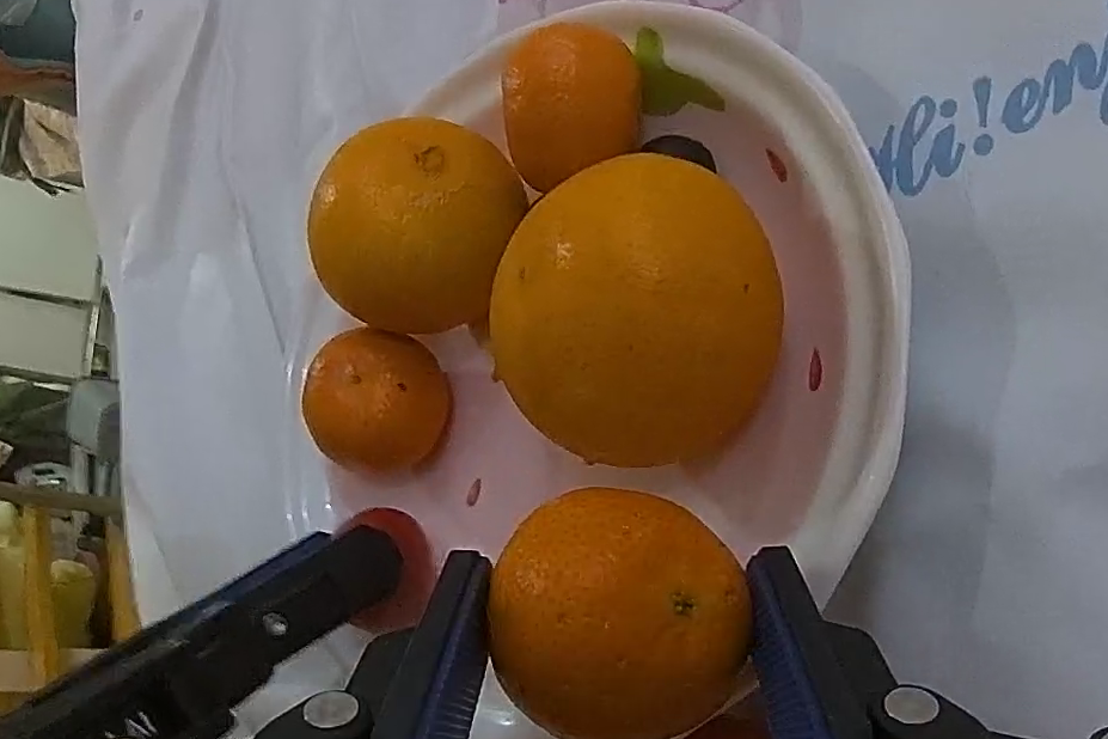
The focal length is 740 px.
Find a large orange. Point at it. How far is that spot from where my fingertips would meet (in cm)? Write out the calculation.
Where the fingertips would meet: at (624, 586), depth ≈ 12.9 cm
Large orange: at (635, 292), depth ≈ 12.9 cm
Ahead = object depth - fingertip depth = 12.9 - 12.9 = 0.0 cm
Right of the fingertips ≈ 0.2 cm
Down from the fingertips ≈ -5.2 cm
Straight-line distance = √(ahead² + right² + down²) = √(0.0² + 0.2² + (-5.2)²) = 5.2 cm
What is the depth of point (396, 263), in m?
0.18
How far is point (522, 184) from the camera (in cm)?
19.3
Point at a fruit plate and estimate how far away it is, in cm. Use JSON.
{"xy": [801, 481], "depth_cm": 14.1}
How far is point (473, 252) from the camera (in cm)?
18.3
